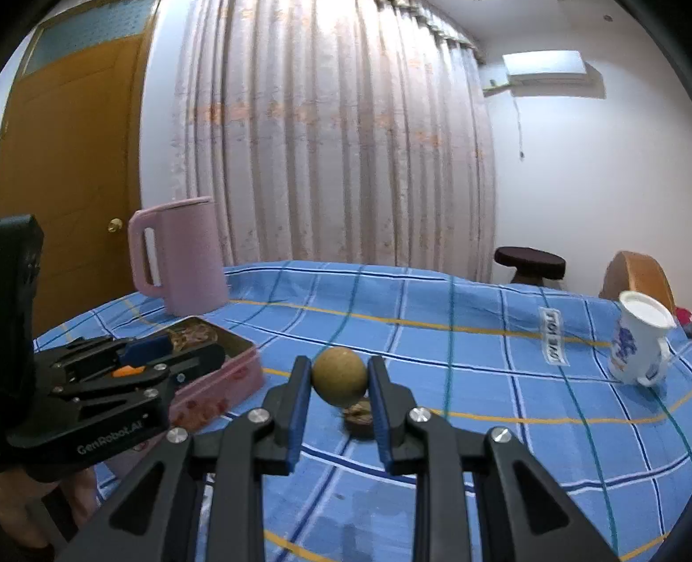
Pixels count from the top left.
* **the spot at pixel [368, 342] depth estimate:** 14 inches
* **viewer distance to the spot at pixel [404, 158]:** 58 inches
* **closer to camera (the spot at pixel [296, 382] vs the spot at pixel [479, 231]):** the spot at pixel [296, 382]
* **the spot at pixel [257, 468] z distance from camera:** 2 inches
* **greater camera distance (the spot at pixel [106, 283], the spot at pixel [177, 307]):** the spot at pixel [106, 283]
